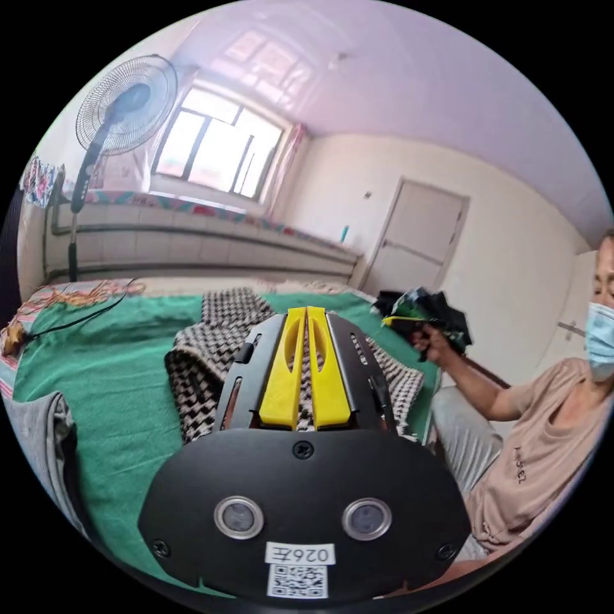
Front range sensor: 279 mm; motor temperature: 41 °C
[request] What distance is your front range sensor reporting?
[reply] 279 mm
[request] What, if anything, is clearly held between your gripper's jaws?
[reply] Nothing clearly visible
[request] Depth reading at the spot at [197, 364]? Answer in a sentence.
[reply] Measured from the camera, the spot at [197, 364] is 0.31 m away.
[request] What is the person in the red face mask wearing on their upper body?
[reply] A pinkish-tan shirt; the mask is light blue
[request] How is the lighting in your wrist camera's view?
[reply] The room is brightly lit, with daylight making the window look washed out.
